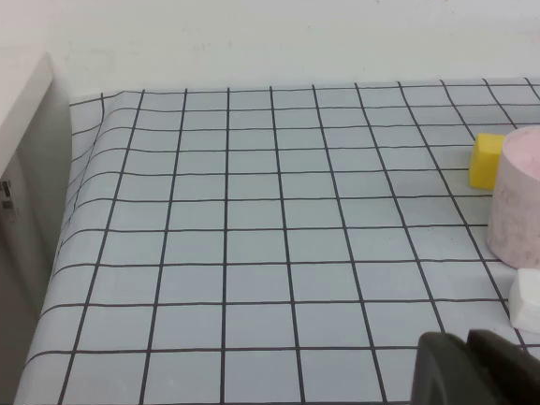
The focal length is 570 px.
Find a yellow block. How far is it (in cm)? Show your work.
Position in the image: (488, 143)
Edge pixels: (479, 187), (491, 134)
Size in pixels = sqrt((491 - 479)^2 + (187 - 134)^2) = 54 px
True size: about 5.2 cm
Depth = focal length * true size / size in pixels = 570 * 5.2 / 54 = 54.9 cm
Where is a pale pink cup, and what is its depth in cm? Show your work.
Position in the image: (514, 224)
Edge pixels: (513, 131), (513, 267)
Size in pixels = 267 - 131 = 136 px
True size: about 10.5 cm
Depth = focal length * true size / size in pixels = 570 * 10.5 / 136 = 44.0 cm
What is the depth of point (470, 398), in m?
0.089
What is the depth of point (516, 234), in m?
0.430
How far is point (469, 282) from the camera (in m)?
0.444
